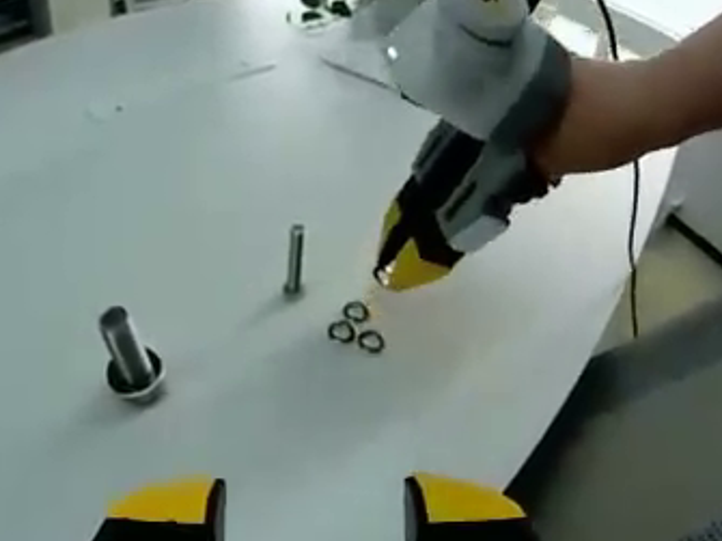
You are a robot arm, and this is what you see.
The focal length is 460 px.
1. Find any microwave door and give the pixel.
I can't see the microwave door here.
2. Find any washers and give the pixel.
[352, 326]
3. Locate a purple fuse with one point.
This photo doesn't show any purple fuse.
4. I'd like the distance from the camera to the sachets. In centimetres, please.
The camera can't see the sachets from here.
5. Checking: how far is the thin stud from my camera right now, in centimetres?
About 30.4 centimeters from the camera.
